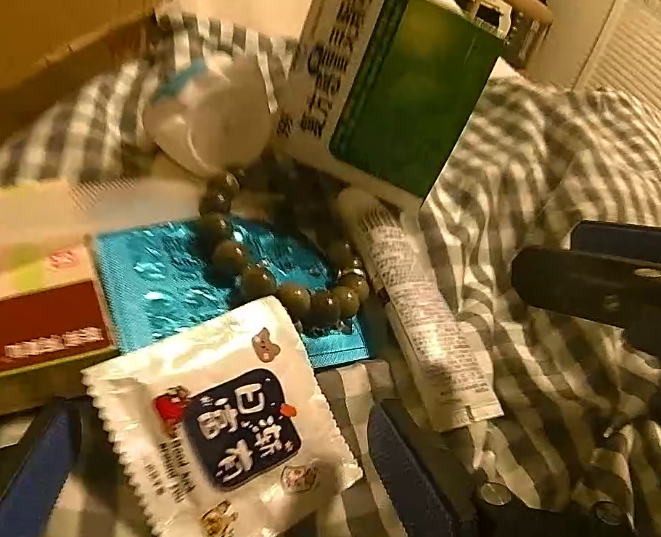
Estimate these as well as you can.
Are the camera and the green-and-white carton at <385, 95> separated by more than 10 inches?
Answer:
no
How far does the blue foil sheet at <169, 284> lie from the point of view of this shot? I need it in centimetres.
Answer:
12.7 centimetres
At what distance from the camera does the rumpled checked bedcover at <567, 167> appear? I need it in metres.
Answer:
0.242 metres
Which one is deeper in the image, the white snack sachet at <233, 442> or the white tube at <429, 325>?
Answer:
the white tube
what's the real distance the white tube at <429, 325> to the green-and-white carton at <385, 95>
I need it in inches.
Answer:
3.4 inches
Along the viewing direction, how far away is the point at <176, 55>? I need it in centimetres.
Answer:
22.8 centimetres
